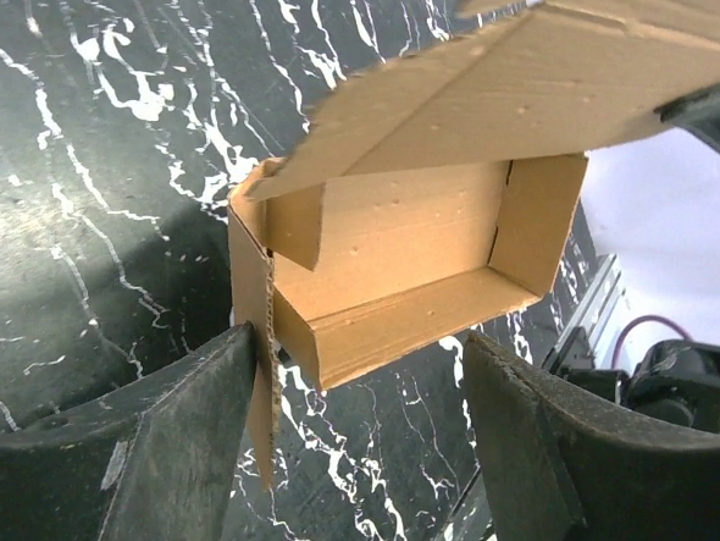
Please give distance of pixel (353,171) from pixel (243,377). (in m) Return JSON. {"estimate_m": 0.079}
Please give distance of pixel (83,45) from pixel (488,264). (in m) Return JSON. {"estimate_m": 0.262}
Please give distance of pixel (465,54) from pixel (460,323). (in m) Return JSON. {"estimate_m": 0.187}
